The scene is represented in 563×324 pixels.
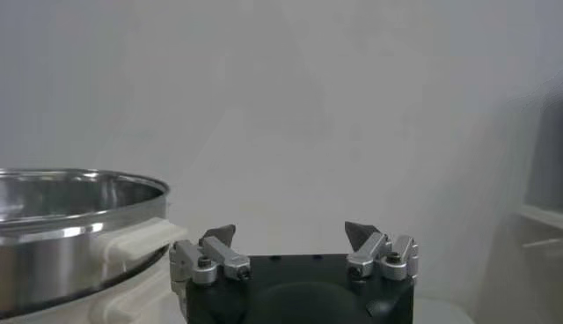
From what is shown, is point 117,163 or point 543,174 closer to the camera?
point 543,174

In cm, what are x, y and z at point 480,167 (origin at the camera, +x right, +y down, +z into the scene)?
(38.8, 0.1, 56.5)

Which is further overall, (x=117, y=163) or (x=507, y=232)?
(x=117, y=163)

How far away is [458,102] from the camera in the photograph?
55.5 centimetres

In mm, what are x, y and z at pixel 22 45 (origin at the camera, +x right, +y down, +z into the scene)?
(-598, -279, 658)

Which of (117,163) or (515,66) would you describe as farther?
(117,163)

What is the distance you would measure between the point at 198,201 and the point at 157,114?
0.688 feet

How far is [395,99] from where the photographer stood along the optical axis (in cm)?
56.5

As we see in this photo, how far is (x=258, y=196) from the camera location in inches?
24.44

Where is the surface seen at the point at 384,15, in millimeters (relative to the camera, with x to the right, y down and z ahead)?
(193, -289, 548)

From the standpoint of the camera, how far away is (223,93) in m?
0.601

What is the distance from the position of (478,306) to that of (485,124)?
0.376 m

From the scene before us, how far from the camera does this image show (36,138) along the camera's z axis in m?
0.682

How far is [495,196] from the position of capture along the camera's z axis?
0.569 metres

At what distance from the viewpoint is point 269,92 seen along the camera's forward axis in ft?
1.928

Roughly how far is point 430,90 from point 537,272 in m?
0.421

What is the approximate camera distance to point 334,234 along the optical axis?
612mm

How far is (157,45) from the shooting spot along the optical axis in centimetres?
60.9

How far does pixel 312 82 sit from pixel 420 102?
213mm

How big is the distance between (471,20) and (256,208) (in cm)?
55.4

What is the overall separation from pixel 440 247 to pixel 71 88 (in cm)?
87.7
